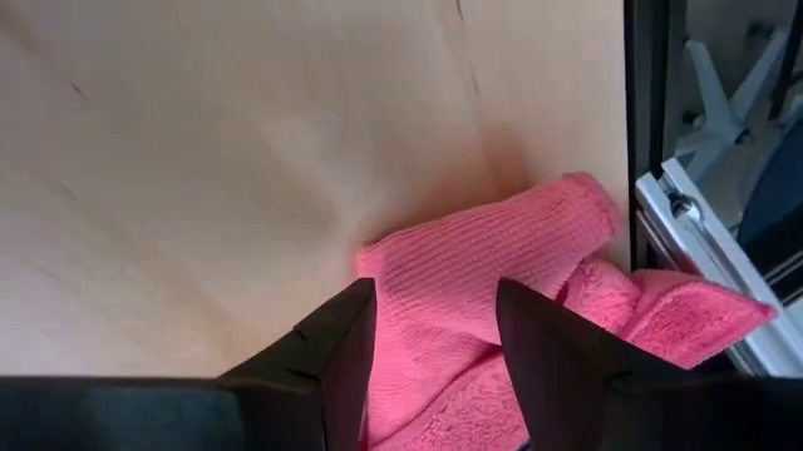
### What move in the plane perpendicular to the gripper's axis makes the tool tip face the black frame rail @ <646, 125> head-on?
The planar move that aligns the end effector with the black frame rail @ <646, 125> is 7.5 centimeters right and 4.1 centimeters up.

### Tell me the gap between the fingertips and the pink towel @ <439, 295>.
The pink towel @ <439, 295> sits 0.7 centimeters from the gripper's fingertips.

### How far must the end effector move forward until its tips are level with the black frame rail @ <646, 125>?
Measured along the approach axis, the fingertips are short of the black frame rail @ <646, 125> by 4.9 centimeters.

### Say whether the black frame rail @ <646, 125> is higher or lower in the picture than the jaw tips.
The black frame rail @ <646, 125> is higher in the picture.

